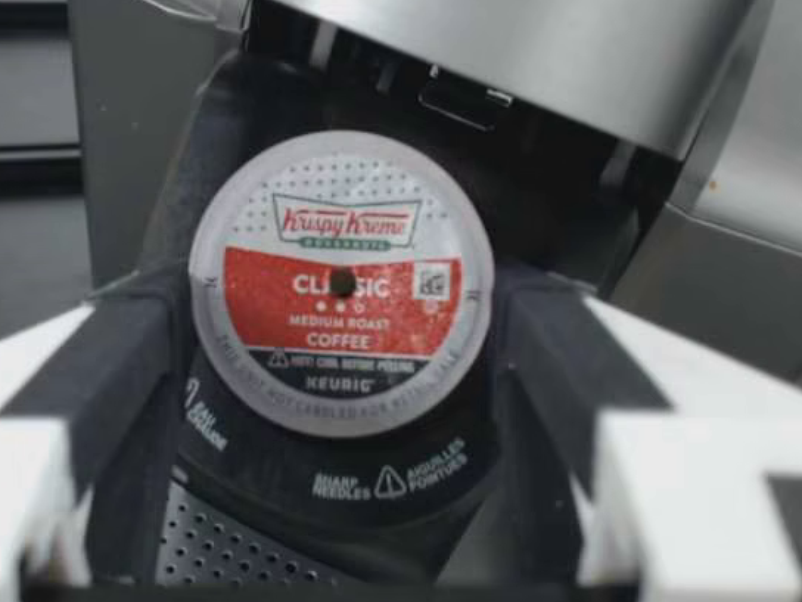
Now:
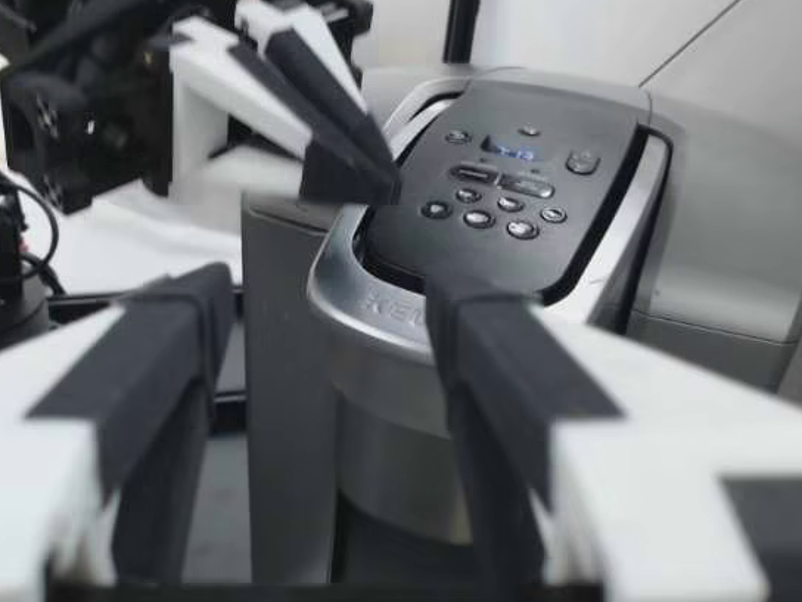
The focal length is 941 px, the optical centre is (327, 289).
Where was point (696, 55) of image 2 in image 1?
out of view
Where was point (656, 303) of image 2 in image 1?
[708, 199]
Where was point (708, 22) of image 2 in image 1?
out of view
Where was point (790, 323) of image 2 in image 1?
out of view
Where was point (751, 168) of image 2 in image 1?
out of view
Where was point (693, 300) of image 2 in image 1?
[766, 199]
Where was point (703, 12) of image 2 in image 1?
out of view
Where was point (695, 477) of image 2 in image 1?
on the gripper
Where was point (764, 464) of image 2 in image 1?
on the gripper
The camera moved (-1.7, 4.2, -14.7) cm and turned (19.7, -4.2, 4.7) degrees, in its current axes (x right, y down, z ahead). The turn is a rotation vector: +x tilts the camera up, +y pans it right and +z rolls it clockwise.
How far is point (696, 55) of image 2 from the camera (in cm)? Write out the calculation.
In image 1: out of view, so can't triangulate
Depth ~ 67.2 cm
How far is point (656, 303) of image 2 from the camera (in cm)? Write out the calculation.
In image 1: (708, 199)
Lens distortion: small
Corrected for the turn = (708, 199) rotated by (-19.7, 4.2, -4.7) degrees = (805, 494)
Shift in y = 494 - 303 = 191 px
Pixels from centre = 494 - 289 = 205 px
Depth = (focal length * move down - pixels from centre * move ahead) / shift = (941 * 4.2 - 205 * (-14.7)) / 191 = (3952.2 - (-3013.5)) / 191 = 6965.7 / 191 = 36.5 cm
